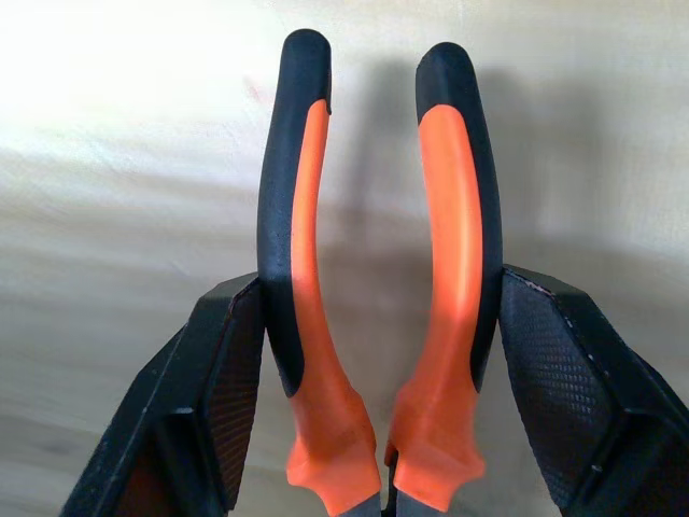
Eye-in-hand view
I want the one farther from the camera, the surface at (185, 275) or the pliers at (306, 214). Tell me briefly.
The surface at (185, 275) is the farther one.
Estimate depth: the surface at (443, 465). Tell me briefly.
Around 3.3 inches.
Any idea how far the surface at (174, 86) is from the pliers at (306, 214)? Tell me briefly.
I get 3.4 inches.
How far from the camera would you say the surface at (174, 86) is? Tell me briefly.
About 5.5 inches from the camera.
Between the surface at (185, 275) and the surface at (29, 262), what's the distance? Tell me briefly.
My estimate is 2.0 inches.
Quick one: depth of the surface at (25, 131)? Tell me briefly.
I'd estimate 5.6 inches.
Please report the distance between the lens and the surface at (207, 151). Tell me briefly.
About 5.4 inches.
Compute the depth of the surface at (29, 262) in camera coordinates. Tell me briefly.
Maybe 5.3 inches.
